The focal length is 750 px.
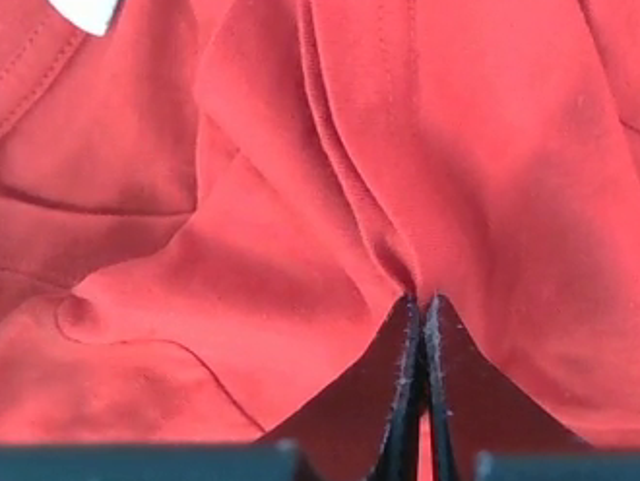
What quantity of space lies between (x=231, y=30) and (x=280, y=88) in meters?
0.015

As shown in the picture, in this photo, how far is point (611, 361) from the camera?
0.518ft

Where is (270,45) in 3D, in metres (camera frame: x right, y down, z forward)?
(-0.010, -0.039, 0.153)

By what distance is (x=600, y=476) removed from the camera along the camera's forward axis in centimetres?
3.2

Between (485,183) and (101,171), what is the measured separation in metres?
0.094

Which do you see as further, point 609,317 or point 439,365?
point 609,317

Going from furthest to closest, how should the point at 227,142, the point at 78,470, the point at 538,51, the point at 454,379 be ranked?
the point at 227,142, the point at 538,51, the point at 454,379, the point at 78,470

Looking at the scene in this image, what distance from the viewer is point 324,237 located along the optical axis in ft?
0.516

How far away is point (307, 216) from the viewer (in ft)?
0.519

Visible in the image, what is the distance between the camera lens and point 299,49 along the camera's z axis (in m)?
0.154

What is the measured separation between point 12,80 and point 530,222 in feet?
0.414

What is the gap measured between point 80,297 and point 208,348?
0.101ft

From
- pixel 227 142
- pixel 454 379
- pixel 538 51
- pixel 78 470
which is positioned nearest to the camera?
pixel 78 470

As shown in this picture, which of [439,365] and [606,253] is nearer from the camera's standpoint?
[439,365]

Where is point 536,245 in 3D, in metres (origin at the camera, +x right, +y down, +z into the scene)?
(0.045, 0.001, 0.153)

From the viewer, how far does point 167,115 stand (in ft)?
0.597

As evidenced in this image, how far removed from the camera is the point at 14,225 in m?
0.198

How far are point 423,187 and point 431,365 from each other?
0.160 ft

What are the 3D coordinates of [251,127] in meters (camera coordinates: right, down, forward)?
(-0.013, -0.023, 0.154)

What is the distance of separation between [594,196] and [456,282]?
1.32 inches

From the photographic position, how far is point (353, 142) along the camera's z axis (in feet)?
0.484

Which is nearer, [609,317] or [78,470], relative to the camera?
[78,470]

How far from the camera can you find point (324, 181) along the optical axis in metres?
0.154
